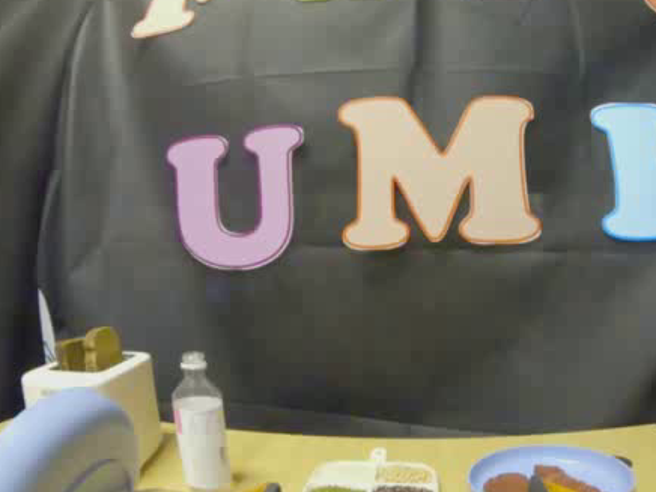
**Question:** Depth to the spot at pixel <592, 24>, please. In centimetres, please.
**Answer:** 78.9

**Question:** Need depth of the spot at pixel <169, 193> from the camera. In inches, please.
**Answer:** 38.7

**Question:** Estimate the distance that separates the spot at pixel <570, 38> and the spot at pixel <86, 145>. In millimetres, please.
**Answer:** 1052

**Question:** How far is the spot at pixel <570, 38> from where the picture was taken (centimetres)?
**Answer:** 80.0

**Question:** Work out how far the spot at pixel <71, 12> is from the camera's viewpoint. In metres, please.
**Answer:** 1.006

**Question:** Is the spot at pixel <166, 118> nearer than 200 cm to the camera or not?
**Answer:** Yes.

